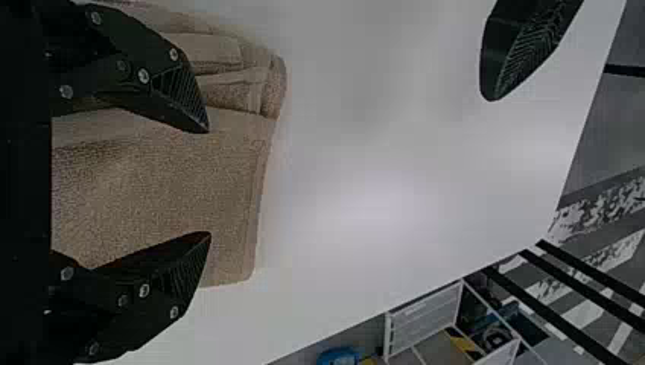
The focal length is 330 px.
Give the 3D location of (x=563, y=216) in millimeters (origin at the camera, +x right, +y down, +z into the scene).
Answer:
(1779, 268, 2466)

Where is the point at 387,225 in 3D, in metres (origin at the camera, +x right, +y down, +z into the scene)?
(0.072, 0.054, 0.399)

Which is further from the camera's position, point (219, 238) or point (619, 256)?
point (619, 256)

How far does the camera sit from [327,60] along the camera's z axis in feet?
0.937

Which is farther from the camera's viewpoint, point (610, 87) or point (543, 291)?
point (543, 291)

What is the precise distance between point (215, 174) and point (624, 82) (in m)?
2.789

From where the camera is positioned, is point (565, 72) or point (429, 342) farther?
point (429, 342)

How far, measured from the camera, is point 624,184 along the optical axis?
2.738 metres

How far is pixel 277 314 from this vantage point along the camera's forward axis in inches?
14.84

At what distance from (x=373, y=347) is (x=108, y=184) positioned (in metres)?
2.093

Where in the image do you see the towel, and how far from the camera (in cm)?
(163, 178), 23.8 cm

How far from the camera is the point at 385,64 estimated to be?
312 mm

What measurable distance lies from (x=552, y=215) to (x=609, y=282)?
1.342m

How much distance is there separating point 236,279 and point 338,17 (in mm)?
238

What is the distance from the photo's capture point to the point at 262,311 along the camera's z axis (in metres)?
0.366

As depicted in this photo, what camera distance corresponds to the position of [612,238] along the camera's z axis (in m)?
3.088

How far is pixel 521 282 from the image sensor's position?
256.3 cm

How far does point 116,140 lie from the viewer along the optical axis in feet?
0.694
